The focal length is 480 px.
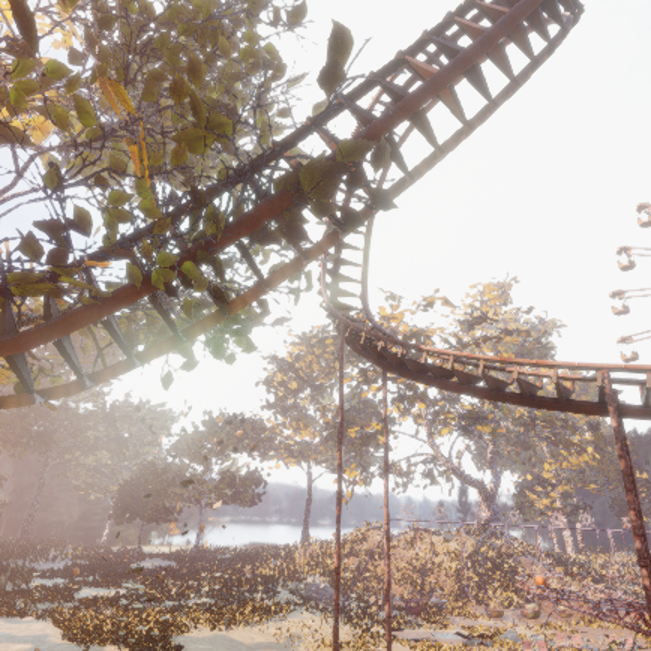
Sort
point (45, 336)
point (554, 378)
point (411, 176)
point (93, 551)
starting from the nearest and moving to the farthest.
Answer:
1. point (45, 336)
2. point (411, 176)
3. point (554, 378)
4. point (93, 551)

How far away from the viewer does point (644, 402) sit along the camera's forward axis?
1168cm

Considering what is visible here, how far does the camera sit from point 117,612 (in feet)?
79.0

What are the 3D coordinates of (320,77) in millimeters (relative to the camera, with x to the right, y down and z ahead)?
(-87, -3583, 6753)

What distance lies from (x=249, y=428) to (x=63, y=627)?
160 feet

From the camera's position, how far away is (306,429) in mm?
68607

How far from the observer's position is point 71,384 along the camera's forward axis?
353 inches

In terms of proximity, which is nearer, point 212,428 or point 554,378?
point 554,378

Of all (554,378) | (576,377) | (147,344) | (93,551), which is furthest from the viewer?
(93,551)

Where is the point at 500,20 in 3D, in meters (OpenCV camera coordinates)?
(3.67, -6.47, 10.04)

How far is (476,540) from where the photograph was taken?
4825cm

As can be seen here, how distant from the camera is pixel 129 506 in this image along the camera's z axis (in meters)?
47.8

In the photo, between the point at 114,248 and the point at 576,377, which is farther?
the point at 576,377

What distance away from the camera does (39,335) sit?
7.95 m

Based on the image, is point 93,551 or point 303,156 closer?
point 303,156

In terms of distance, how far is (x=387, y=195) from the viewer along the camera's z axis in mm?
7736

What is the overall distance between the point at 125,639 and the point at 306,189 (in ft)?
66.4

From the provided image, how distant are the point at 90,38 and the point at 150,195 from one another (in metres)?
5.51

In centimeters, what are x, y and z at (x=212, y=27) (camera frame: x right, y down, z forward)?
(-201, -527, 819)

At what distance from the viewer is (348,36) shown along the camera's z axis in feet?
21.1

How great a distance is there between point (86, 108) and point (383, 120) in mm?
5188

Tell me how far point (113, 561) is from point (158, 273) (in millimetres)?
44531

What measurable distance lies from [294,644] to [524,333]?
4585 centimetres
